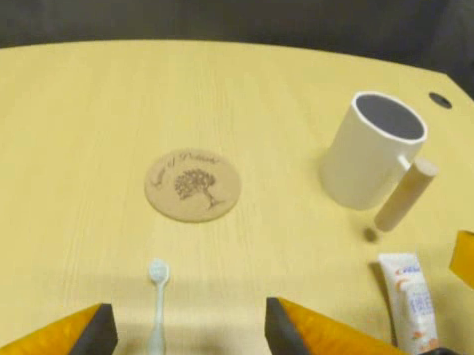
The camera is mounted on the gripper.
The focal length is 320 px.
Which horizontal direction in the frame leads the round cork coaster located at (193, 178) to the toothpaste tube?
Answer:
Right
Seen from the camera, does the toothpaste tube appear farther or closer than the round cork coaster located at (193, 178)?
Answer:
Closer
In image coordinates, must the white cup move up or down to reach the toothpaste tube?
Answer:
Down
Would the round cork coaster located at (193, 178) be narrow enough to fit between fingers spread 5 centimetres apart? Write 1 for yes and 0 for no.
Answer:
0
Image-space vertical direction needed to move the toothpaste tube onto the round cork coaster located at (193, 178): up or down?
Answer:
Up
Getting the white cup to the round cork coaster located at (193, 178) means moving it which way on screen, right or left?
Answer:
Left
